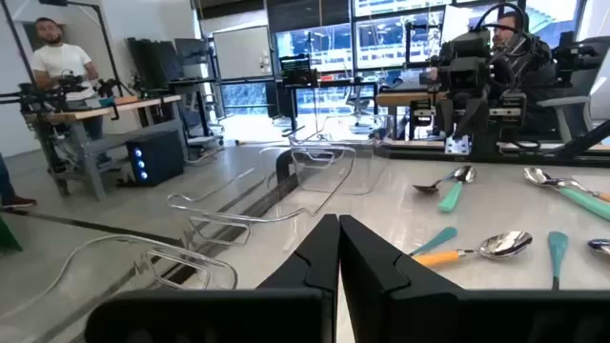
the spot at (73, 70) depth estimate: 2.91 meters
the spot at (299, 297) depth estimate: 0.04 meters
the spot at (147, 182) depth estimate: 2.99 meters
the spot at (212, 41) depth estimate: 4.49 meters
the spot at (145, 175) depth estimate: 2.97 meters
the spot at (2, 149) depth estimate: 3.54 meters
